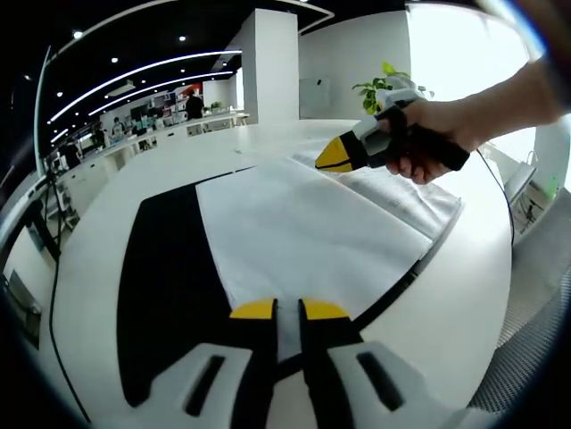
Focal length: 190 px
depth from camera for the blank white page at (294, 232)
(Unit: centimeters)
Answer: about 18.2 centimeters
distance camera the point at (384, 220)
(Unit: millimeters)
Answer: about 185 millimeters
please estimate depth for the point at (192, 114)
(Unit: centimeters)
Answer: about 351.9 centimeters
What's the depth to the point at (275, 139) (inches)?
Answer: about 22.2 inches
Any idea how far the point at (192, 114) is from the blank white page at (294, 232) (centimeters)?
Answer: about 464.2 centimeters
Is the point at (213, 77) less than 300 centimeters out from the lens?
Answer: nope
